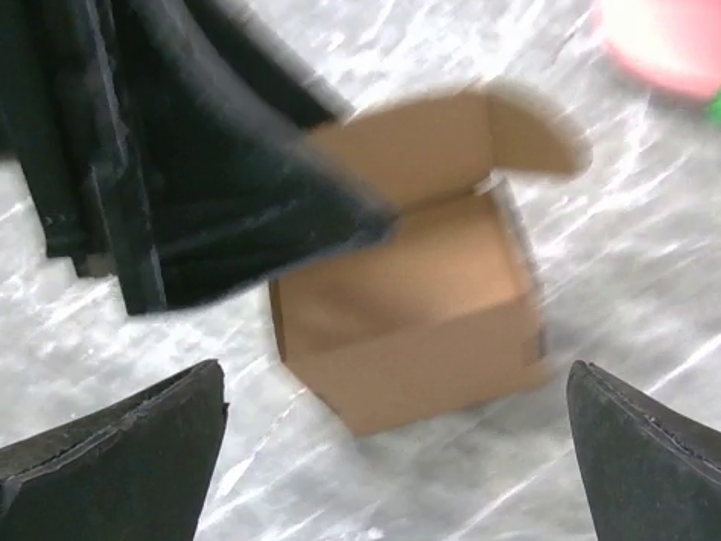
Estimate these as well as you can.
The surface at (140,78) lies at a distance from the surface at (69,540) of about 9.9 cm.
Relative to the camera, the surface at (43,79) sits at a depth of 13.9 cm.
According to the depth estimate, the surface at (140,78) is 14.1 cm from the camera.
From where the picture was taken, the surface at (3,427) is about 40.2 cm away.
